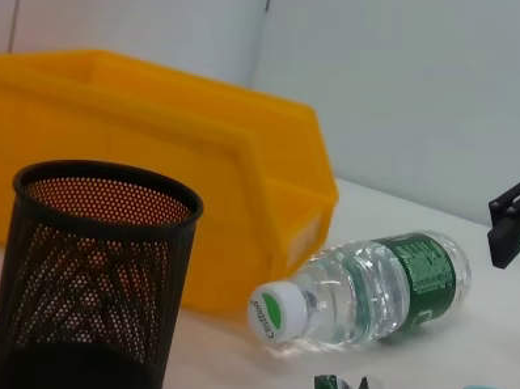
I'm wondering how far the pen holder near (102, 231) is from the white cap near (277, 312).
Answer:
5.8 inches or so.
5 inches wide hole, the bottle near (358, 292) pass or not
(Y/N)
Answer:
Y
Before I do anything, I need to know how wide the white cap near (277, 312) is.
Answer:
Just about 1.3 inches.
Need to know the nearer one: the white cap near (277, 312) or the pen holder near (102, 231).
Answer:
The pen holder, it seems.
